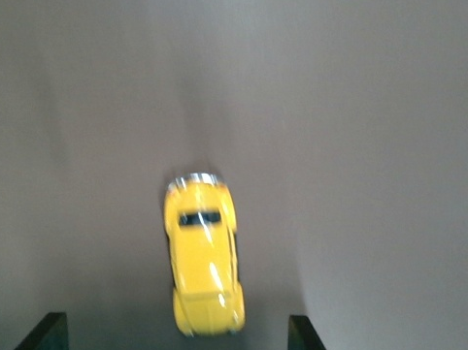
fingers to the yellow beetle car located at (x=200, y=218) how far Answer: 6.8 centimetres
